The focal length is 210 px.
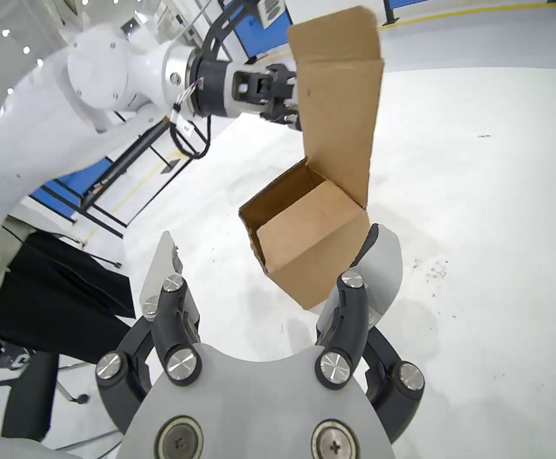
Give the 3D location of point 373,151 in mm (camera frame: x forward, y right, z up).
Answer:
(266, 139, 97)

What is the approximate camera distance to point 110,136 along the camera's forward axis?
0.233 meters

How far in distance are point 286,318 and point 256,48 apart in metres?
4.435

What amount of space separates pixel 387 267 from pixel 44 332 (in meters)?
0.807

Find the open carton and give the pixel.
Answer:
(304,227)

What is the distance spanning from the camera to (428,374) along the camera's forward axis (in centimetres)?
12.8

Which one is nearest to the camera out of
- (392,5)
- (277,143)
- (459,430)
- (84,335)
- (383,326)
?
(459,430)

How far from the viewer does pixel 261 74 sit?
192 mm

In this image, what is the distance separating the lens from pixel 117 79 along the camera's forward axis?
0.201 meters

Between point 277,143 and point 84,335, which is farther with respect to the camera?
point 84,335

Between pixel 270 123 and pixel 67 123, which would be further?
pixel 270 123

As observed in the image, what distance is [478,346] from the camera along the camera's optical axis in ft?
0.400

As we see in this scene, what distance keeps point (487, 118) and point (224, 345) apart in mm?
381

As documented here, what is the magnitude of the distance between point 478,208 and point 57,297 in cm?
86.6

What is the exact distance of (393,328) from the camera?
0.152 metres

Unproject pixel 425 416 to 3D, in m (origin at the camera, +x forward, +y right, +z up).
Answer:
(0.117, 0.099, -0.118)

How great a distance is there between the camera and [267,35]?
3.094m

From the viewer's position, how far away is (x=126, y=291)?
692 mm
